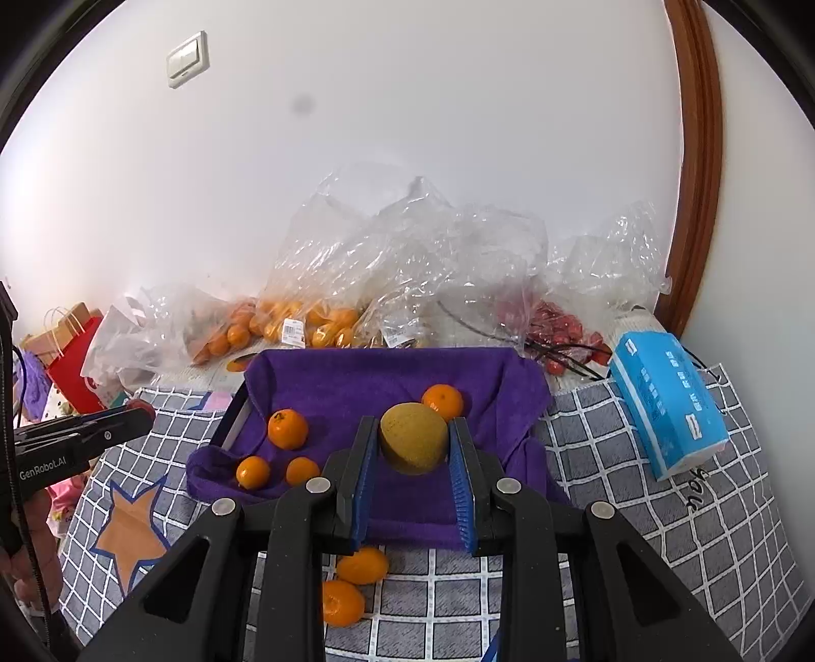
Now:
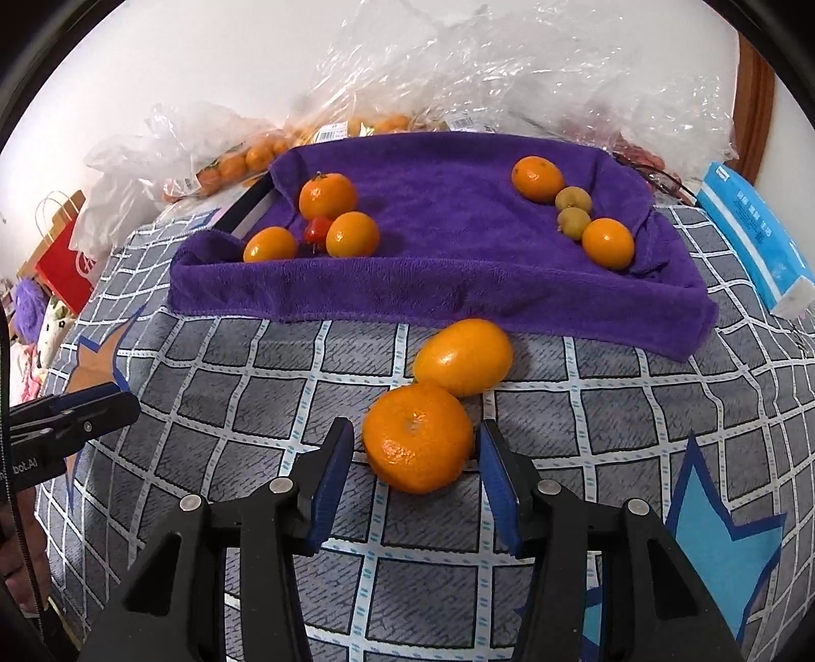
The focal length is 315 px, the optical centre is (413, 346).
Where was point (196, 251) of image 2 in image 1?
[203, 465]
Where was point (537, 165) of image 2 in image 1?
[438, 398]
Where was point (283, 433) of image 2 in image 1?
hidden
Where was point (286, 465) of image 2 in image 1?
hidden
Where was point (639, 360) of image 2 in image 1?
[482, 562]
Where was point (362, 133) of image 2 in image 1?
[315, 337]
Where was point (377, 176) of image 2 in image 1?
[326, 389]
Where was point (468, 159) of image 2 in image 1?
[396, 372]
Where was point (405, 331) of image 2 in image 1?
hidden
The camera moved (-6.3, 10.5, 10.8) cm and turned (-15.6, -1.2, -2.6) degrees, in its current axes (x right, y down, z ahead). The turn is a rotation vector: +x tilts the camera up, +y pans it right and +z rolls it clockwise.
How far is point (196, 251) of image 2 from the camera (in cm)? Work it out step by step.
In image 1: (203, 465)
Lens distortion: too large to triangulate
Estimated depth ≈ 17.4 cm
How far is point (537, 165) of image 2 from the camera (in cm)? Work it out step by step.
In image 1: (438, 398)
Lens distortion: too large to triangulate
Estimated depth ≈ 19.8 cm
